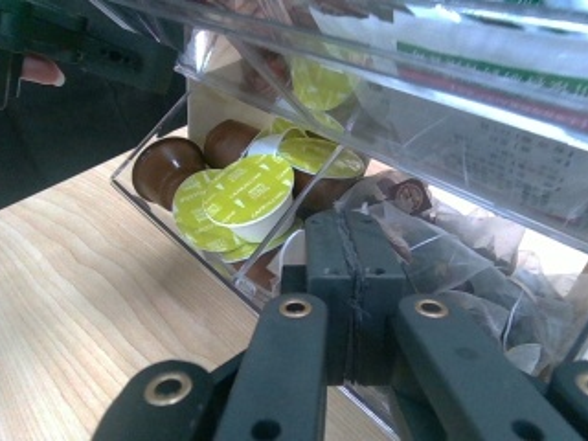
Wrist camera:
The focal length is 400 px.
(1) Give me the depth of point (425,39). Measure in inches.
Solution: 4.1 inches
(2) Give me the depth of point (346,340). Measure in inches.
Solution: 3.2 inches
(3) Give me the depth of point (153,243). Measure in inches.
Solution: 13.0 inches
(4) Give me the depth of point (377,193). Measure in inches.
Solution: 8.7 inches
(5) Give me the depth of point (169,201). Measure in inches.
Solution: 10.1 inches
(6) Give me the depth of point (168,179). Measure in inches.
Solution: 10.2 inches
